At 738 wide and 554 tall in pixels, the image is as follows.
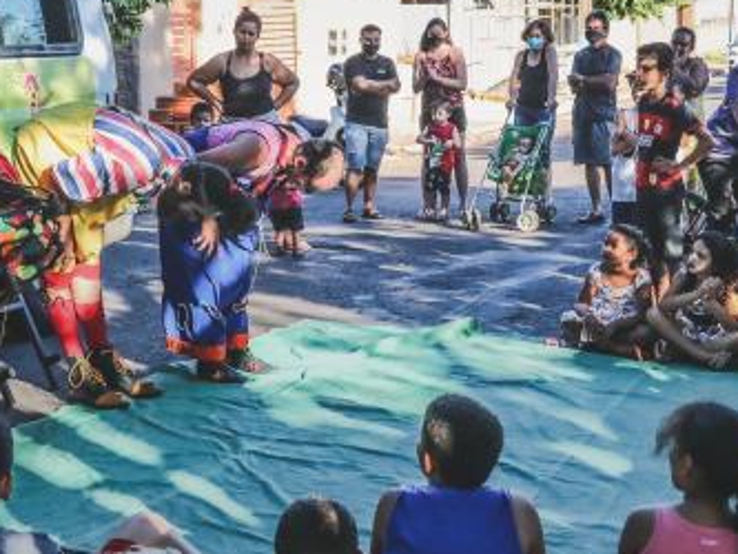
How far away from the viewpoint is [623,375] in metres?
6.65

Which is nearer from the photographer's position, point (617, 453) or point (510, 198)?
point (617, 453)

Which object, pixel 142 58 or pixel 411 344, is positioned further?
pixel 142 58

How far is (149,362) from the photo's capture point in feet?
23.0

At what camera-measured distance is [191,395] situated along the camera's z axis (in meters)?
6.26

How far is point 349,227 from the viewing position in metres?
11.2

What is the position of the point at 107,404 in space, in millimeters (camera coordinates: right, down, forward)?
(-1255, 608, 5973)

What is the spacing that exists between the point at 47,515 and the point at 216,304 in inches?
70.8

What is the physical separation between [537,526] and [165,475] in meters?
2.25

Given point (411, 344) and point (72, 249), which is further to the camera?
point (411, 344)

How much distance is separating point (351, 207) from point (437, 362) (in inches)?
191

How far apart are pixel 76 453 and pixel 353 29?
19.5 meters

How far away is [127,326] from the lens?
776 centimetres

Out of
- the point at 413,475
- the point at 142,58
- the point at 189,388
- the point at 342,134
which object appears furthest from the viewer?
the point at 142,58

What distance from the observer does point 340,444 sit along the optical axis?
568 cm

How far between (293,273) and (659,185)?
296 centimetres

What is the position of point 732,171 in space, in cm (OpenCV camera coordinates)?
(241, -71, 841)

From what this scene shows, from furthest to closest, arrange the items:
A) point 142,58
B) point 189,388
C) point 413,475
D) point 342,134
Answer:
point 142,58, point 342,134, point 189,388, point 413,475

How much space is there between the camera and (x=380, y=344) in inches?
281

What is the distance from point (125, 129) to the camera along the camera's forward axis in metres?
5.86

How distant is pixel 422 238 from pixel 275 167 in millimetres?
3983

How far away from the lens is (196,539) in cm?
470

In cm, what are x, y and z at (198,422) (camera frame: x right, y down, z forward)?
(-81, 68, 590)
